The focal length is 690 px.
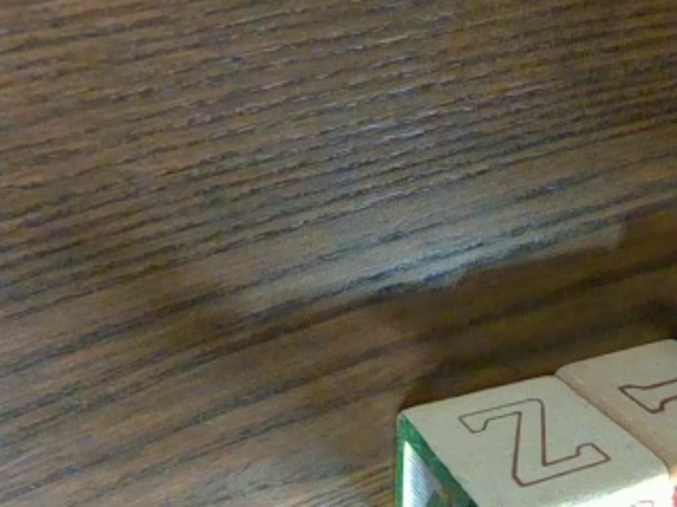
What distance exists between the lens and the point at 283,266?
0.09 meters

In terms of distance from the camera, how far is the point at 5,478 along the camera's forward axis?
0.09m

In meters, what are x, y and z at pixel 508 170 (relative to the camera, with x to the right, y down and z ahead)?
(0.025, -0.012, 0.101)

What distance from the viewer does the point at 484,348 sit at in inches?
4.37

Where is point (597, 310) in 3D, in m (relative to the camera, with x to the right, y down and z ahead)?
(0.046, 0.010, 0.117)

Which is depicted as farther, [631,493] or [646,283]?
[646,283]

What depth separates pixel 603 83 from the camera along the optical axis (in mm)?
102

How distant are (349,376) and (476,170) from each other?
0.118 ft

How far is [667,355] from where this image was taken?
0.12 metres

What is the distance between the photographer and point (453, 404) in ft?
0.35

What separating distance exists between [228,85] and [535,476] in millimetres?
64

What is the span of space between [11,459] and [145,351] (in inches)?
0.82

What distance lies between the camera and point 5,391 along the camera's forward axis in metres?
0.09

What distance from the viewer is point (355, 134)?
92 millimetres

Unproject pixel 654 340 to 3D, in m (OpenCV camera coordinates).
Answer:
(0.061, 0.017, 0.125)

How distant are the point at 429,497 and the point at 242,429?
2.9 centimetres

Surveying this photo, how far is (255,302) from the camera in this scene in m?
0.10

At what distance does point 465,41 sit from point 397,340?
4.4 centimetres

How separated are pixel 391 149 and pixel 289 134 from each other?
0.046ft
